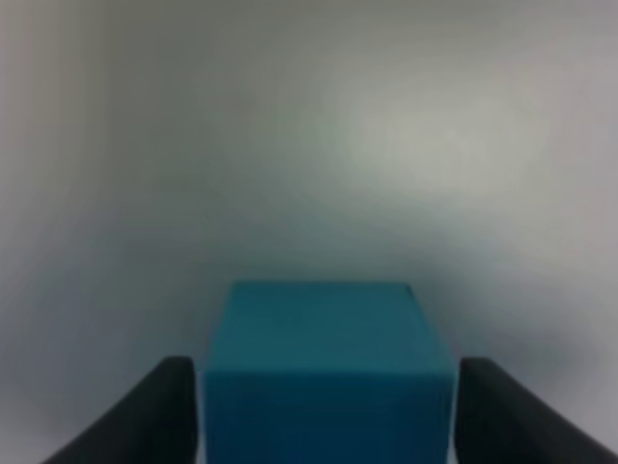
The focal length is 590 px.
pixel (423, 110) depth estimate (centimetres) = 13.2
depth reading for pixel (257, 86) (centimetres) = 13.2
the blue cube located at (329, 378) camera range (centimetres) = 10.7
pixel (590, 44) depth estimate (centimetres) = 12.7
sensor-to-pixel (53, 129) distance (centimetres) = 13.7
